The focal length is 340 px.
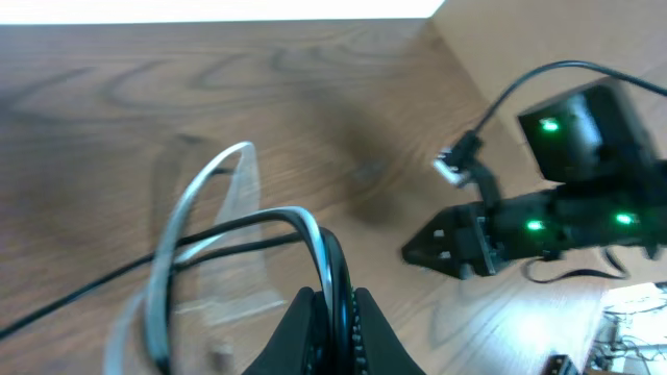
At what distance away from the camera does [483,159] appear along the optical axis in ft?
2.41

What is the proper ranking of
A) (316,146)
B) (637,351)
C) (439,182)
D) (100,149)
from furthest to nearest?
1. (637,351)
2. (439,182)
3. (316,146)
4. (100,149)

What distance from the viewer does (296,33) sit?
1.959 feet

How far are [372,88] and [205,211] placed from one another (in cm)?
40.0

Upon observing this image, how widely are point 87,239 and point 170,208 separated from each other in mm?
78

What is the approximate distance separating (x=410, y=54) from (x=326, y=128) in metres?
0.36

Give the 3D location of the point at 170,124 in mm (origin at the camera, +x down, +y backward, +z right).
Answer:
(-77, -405, -199)

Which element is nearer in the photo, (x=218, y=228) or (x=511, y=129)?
(x=218, y=228)

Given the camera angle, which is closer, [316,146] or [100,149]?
[100,149]

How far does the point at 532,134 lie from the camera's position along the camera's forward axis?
0.26 meters

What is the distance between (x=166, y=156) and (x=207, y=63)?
0.17m

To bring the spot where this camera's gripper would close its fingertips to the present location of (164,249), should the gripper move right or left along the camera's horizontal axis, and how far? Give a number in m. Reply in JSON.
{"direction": "left", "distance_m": 0.175}

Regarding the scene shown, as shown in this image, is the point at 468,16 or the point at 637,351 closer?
the point at 468,16

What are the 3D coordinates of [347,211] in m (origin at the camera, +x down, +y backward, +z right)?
(0.034, -0.485, 0.016)

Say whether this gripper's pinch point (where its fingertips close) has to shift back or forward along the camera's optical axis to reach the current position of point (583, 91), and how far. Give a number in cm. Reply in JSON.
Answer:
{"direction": "forward", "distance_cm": 14.6}

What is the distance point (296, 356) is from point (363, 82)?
62.0 centimetres

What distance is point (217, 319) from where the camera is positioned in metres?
0.34

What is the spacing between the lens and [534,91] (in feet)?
2.59

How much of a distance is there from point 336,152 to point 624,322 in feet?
9.11

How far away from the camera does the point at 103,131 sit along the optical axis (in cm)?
36.3

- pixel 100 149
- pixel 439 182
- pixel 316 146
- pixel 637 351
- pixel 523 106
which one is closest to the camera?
pixel 100 149

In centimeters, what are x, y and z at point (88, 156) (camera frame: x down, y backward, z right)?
(-3.2, -34.5, -25.5)

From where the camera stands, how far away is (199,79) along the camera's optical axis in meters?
0.45

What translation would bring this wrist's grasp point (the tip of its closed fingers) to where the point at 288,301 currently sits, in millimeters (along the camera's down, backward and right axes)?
(96, -292, -54)

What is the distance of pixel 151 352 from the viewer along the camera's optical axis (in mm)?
303

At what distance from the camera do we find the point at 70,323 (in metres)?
0.28

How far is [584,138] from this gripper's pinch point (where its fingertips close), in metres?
0.24
